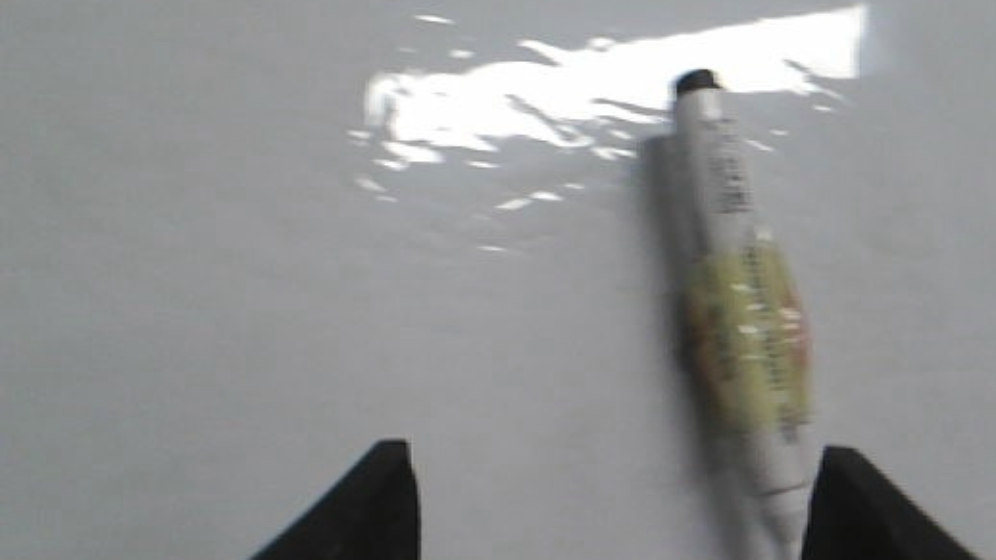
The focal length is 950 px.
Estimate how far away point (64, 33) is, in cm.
23.3
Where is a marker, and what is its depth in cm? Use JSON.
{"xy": [741, 303], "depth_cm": 23.3}
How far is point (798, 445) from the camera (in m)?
0.230
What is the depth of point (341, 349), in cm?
22.7
